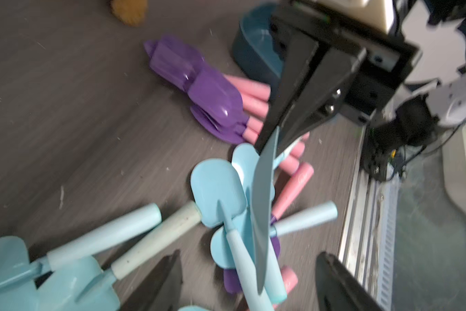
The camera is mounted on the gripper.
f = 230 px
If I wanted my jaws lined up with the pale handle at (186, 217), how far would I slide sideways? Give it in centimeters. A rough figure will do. left 6
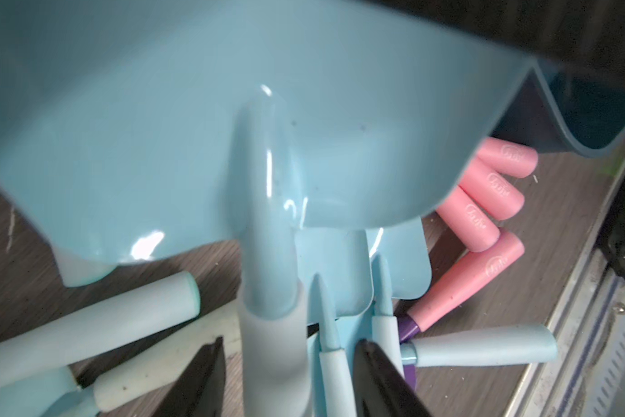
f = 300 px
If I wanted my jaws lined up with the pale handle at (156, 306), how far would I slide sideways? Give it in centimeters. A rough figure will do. left 7
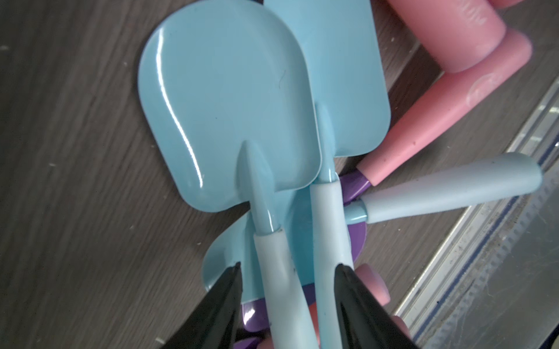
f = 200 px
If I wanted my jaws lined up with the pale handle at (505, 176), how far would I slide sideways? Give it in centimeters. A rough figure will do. right 13
